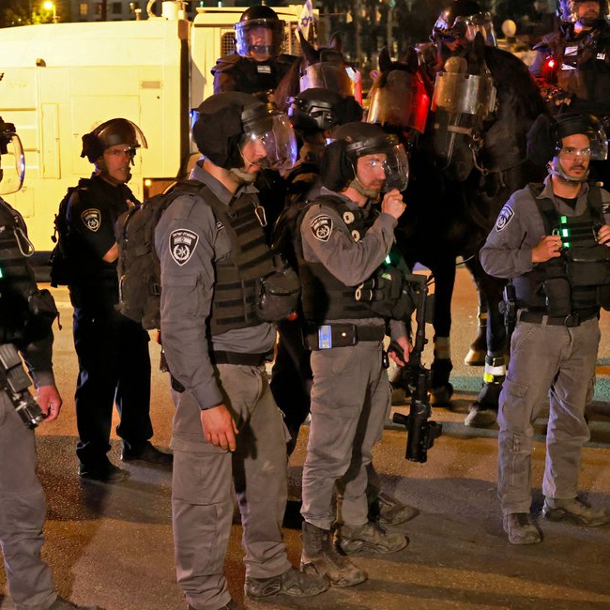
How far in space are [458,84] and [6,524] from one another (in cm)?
422

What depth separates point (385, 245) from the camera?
191 inches

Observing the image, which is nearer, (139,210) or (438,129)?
(139,210)

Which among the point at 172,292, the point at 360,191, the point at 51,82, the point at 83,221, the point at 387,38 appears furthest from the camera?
the point at 387,38

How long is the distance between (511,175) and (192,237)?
392 centimetres

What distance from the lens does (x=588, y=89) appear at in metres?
7.98

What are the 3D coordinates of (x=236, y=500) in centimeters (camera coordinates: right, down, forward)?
(-33, 94, 560)

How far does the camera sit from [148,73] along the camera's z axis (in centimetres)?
1314

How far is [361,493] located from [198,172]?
1812 millimetres

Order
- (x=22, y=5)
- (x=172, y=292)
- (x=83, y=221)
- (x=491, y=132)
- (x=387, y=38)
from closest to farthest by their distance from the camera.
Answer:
(x=172, y=292) → (x=83, y=221) → (x=491, y=132) → (x=387, y=38) → (x=22, y=5)

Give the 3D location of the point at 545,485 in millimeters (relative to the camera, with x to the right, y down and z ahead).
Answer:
(1242, 932, 5919)

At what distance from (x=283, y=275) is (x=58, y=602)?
161cm

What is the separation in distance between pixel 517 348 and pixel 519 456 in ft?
1.72

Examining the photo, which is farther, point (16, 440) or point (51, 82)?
point (51, 82)

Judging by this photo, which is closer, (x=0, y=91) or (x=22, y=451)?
(x=22, y=451)

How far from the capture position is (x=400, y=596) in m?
5.00

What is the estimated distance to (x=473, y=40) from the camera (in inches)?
294

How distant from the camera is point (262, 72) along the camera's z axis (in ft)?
25.4

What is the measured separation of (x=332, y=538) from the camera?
544cm

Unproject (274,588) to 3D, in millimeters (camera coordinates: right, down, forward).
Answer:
(-129, 1213, 4962)

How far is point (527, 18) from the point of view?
48766 mm

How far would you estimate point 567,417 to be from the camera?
18.7ft

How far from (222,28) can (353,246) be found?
910 cm
